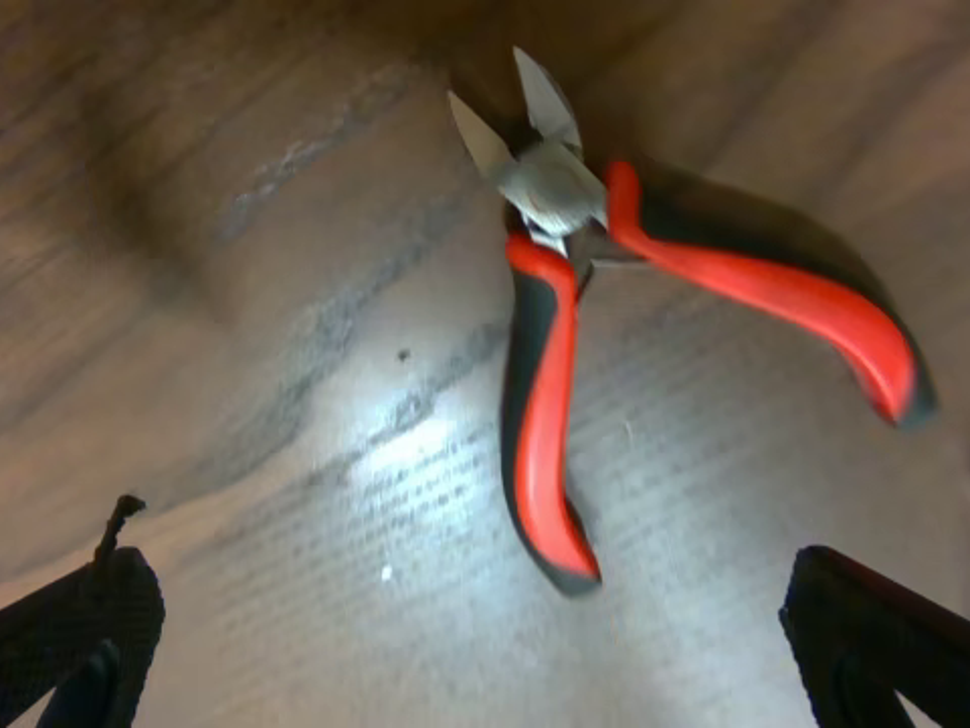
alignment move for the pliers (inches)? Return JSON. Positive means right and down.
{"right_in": 2, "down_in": -2}
